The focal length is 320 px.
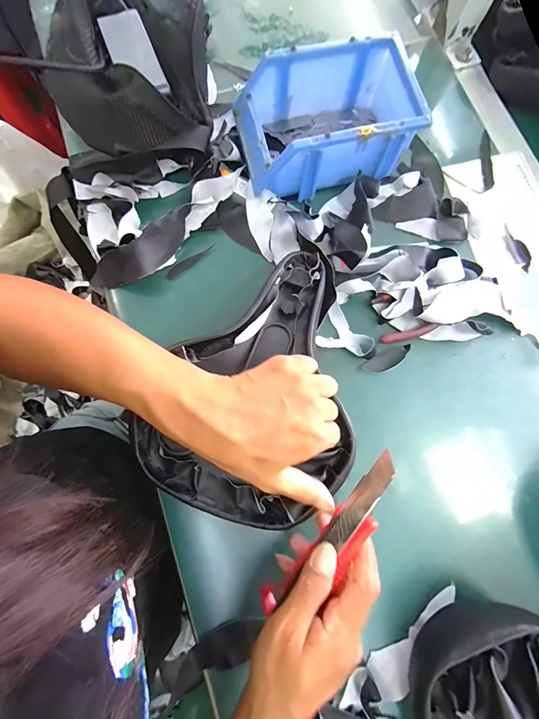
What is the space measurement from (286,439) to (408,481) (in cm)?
18.2

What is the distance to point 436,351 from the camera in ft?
1.09

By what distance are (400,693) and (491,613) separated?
106 mm

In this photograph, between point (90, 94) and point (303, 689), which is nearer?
point (303, 689)

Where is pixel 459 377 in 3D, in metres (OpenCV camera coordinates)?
(0.200, 0.019, 0.333)

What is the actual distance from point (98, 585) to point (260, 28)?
24.94 inches

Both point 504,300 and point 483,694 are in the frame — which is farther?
point 504,300

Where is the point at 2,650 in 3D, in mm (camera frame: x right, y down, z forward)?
(-104, 113, 123)

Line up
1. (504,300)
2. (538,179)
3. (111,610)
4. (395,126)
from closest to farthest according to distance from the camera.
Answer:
(111,610) → (395,126) → (504,300) → (538,179)

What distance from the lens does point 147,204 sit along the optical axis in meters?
0.37

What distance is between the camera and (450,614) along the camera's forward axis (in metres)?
0.26

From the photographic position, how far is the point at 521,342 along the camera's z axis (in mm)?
341

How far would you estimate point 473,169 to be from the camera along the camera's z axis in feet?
1.26

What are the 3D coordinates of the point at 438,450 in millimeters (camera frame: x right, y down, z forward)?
(169, 91, 317)

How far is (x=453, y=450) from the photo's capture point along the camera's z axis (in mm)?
317

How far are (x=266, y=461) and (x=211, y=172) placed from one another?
322 millimetres

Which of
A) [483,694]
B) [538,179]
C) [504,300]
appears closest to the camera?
[483,694]

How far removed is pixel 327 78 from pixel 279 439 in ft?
1.32

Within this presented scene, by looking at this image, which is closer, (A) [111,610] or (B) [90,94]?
(A) [111,610]

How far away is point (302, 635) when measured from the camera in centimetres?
20.2

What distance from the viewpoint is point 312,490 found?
227mm

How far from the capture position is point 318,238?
1.173ft

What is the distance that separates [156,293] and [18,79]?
114.4 centimetres
